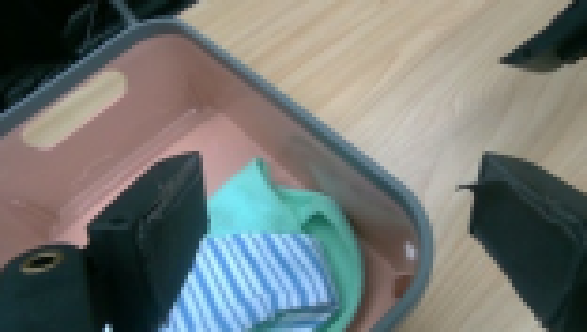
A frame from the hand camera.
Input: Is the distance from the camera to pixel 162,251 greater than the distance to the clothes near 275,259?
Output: no
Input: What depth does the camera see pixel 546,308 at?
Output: 2.8 inches
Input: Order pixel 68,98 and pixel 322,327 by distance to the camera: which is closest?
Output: pixel 322,327
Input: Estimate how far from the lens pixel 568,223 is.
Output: 2.6 inches
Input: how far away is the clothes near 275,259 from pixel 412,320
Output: 3.4 inches
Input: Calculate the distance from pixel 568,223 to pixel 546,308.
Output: 0.7 inches
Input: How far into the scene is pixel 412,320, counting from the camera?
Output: 8.3 inches
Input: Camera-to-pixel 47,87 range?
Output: 10.7 inches
